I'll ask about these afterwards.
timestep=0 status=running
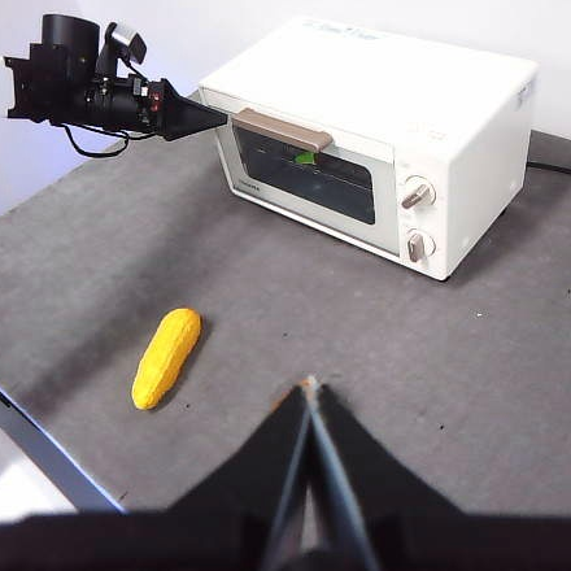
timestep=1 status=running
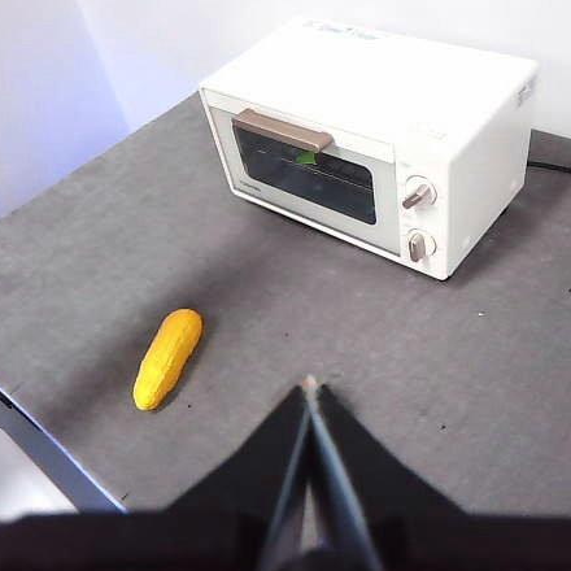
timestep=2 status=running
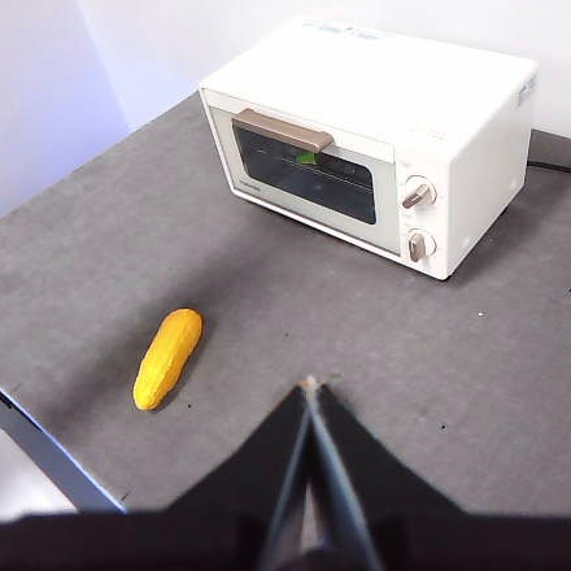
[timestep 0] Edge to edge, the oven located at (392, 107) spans 26.3 centimeters.
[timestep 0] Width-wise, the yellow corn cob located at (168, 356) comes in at 4.7 centimeters.
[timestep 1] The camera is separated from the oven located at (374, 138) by 61.1 centimeters.
